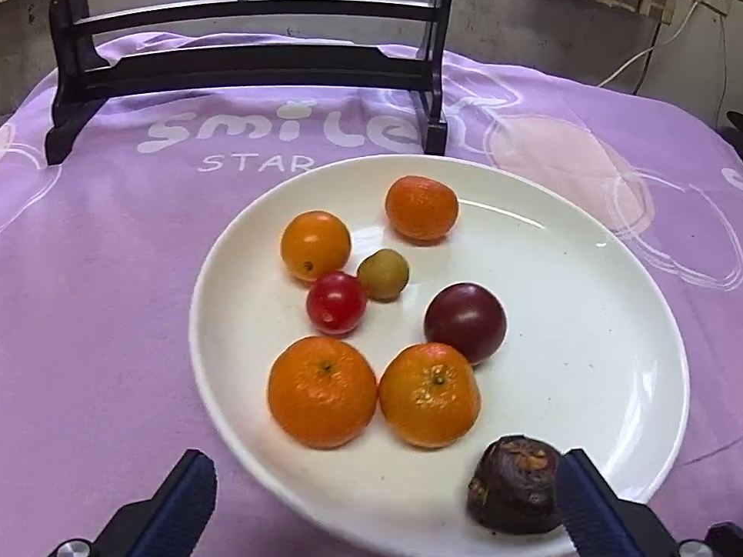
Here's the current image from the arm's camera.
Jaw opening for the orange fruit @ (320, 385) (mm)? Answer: Somewhere near 44 mm.
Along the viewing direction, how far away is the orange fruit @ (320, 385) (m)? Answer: Roughly 0.177 m from the viewpoint.
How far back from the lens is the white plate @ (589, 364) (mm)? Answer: It's about 242 mm away.
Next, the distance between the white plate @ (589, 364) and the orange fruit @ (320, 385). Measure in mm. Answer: My estimate is 152 mm.
